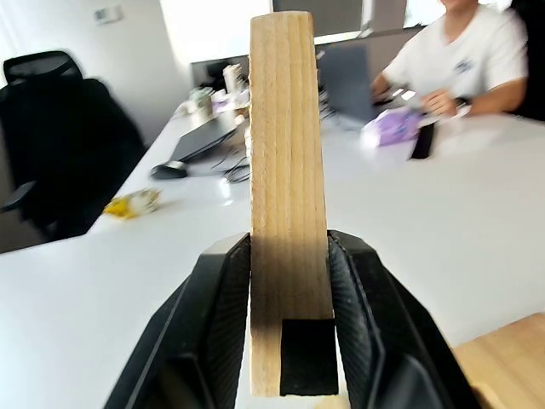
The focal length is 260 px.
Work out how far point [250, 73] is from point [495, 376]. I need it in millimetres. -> 279
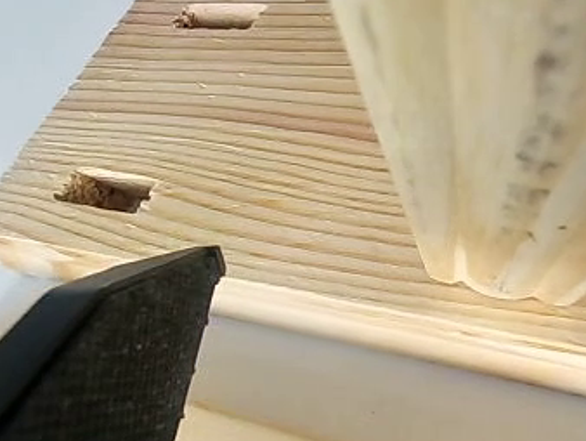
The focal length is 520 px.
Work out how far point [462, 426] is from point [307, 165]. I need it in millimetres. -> 87
